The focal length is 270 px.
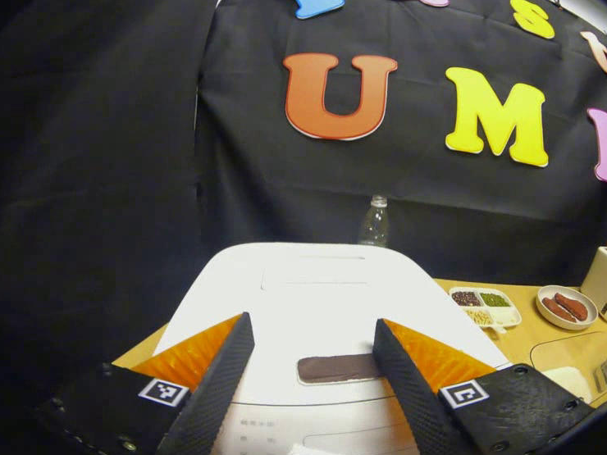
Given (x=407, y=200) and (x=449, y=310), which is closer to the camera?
(x=449, y=310)

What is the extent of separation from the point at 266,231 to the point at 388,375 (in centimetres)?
70.5

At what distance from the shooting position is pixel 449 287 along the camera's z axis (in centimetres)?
52.5

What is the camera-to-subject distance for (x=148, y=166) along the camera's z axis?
1.969 ft

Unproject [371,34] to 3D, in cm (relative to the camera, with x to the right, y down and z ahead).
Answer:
(18.6, -63.9, 54.4)

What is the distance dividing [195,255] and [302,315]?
2.367 feet

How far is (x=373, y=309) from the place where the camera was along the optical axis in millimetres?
180

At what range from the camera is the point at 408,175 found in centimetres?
63.8

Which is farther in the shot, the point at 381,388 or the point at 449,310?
the point at 449,310

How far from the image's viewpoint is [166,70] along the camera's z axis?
53.6 centimetres

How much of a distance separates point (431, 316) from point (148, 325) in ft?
2.710

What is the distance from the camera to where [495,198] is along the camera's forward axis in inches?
22.83

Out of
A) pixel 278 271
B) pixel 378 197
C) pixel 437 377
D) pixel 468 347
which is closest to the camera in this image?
pixel 437 377

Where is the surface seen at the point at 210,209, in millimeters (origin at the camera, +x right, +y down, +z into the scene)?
(-297, -63, 793)

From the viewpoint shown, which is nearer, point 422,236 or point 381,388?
point 381,388

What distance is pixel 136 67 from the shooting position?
45.4 centimetres

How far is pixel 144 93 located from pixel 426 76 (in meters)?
0.769

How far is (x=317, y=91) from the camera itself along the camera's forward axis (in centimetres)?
63.7

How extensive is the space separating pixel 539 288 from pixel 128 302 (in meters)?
1.153

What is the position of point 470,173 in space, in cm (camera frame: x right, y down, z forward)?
(44.9, -16.4, 58.8)

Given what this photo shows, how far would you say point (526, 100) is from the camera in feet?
1.522

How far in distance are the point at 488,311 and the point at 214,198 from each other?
810 mm

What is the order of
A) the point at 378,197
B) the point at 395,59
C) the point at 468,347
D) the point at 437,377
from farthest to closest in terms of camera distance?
the point at 395,59 → the point at 378,197 → the point at 468,347 → the point at 437,377
